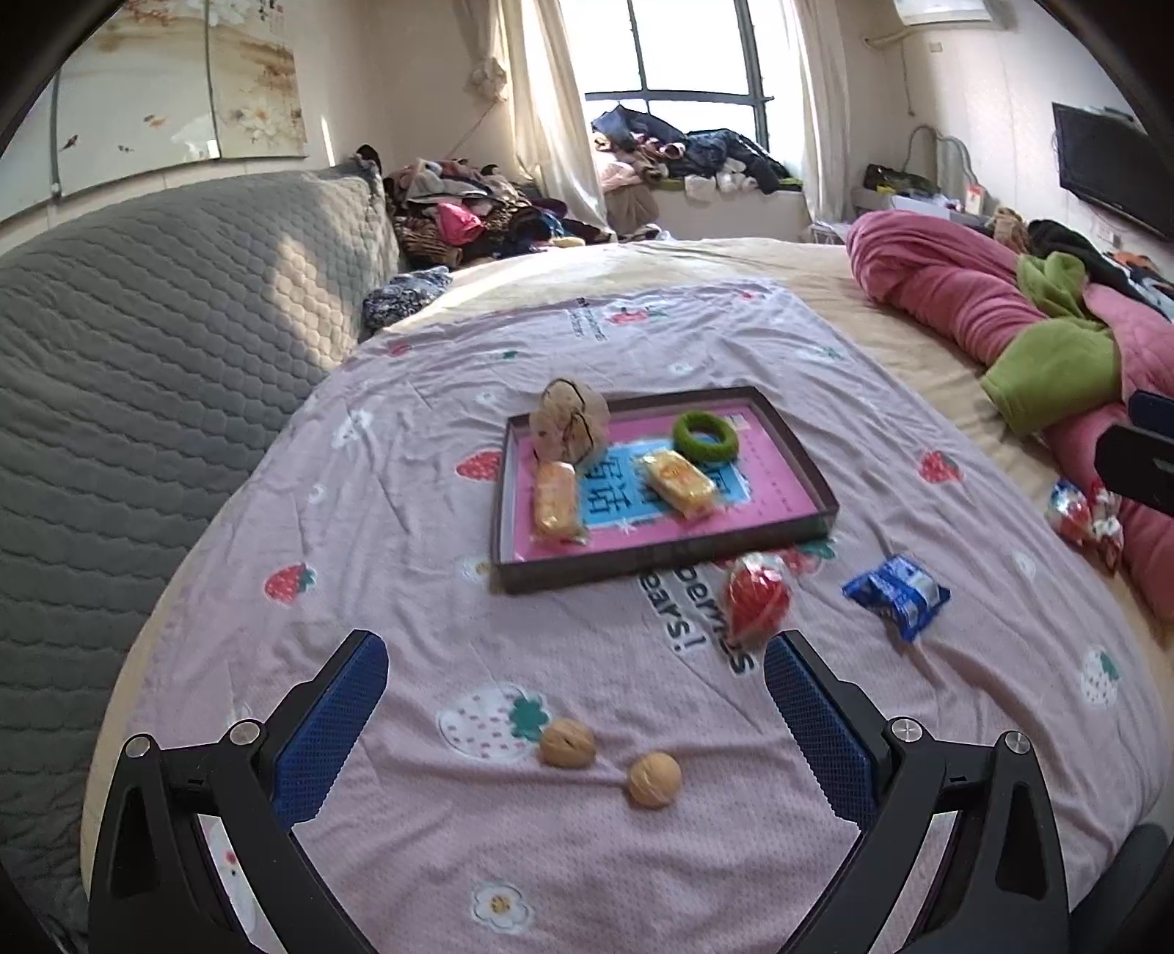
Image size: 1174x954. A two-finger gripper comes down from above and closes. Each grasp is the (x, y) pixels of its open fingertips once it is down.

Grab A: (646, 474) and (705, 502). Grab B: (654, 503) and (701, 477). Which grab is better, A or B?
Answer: B

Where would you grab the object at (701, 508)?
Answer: [[658, 518], [710, 475]]

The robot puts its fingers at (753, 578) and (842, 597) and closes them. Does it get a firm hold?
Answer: No

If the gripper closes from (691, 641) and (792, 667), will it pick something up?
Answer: No

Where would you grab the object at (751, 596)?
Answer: [[707, 594], [801, 615]]

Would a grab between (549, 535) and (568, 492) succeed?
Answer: No

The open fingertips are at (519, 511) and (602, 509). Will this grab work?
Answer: Yes

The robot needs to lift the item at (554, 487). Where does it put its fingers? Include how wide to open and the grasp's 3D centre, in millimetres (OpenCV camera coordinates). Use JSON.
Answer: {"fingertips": [[527, 514], [592, 510]], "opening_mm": 62, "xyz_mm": [-19, 9, 421]}

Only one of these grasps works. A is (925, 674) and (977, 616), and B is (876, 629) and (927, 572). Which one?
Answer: B

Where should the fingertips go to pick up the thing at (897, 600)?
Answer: [[889, 641], [940, 580]]

